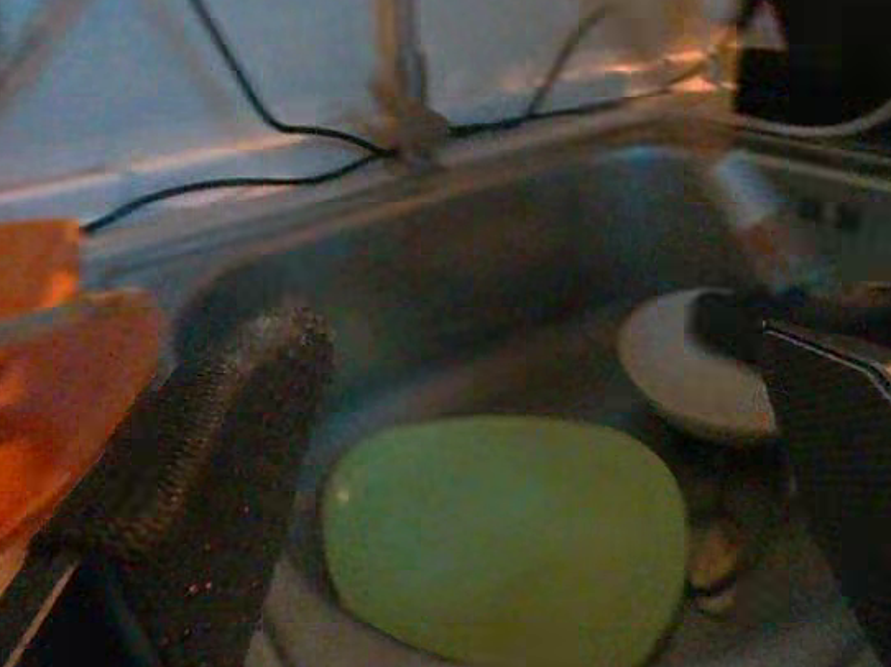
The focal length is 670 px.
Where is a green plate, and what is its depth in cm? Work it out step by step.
Location: (508, 536)
Endpoints: (321, 544), (686, 544)
Size in the image = 686 - 321 = 365 px
Actual size ≈ 22.8 cm
Distance = focal length · actual size / size in the image = 670 · 22.8 / 365 = 41.9 cm
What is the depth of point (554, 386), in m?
0.551
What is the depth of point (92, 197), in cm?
44.7
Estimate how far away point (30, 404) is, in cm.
27.5
